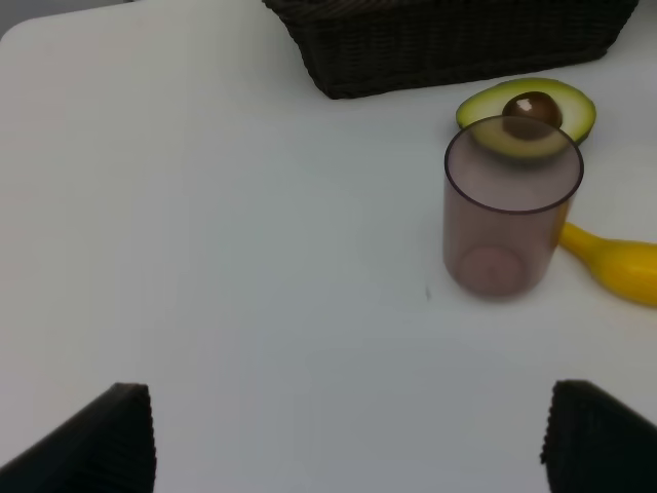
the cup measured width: 65mm
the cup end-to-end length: 104mm
